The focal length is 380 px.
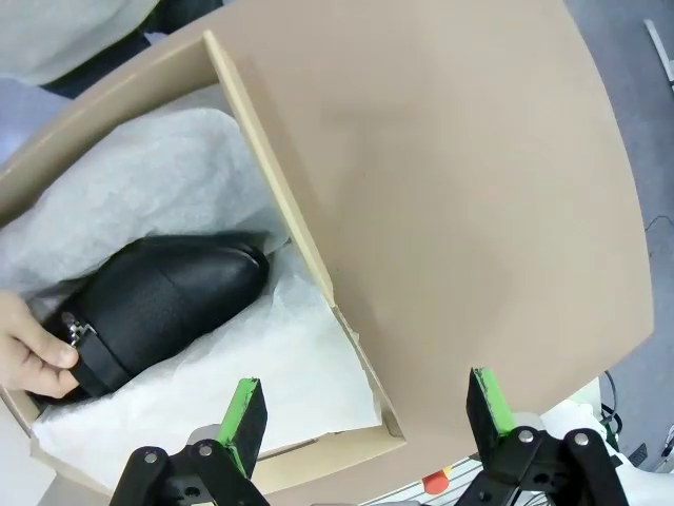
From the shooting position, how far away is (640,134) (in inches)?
50.19

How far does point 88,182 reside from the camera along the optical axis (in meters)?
0.254

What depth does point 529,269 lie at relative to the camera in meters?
0.392

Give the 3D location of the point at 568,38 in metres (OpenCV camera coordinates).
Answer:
(0.277, -0.267, 0.339)

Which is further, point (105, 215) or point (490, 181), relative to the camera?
point (490, 181)

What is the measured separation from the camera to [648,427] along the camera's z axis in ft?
5.447

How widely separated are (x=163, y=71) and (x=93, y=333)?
206 mm

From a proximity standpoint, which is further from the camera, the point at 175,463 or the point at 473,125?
the point at 473,125

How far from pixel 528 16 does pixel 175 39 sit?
1.267 ft

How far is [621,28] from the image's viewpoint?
116.8cm

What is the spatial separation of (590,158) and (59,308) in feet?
1.892

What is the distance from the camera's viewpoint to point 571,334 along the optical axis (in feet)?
1.363

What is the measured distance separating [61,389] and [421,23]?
0.484 meters

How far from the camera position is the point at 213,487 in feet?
0.269

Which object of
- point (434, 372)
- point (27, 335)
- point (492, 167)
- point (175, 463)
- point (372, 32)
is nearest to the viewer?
point (175, 463)

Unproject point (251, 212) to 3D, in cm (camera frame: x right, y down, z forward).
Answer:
(-6.6, -3.9, 29.3)

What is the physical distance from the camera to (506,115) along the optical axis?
1.165 ft

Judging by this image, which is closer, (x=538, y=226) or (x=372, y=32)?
(x=372, y=32)

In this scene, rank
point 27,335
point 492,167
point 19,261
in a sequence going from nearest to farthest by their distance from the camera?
point 27,335
point 19,261
point 492,167

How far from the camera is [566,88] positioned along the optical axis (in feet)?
1.154

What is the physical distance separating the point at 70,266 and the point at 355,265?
0.264 metres

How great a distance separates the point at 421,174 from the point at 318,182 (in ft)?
0.333

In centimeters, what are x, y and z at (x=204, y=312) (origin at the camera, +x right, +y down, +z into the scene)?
(-10.1, 3.8, 28.1)
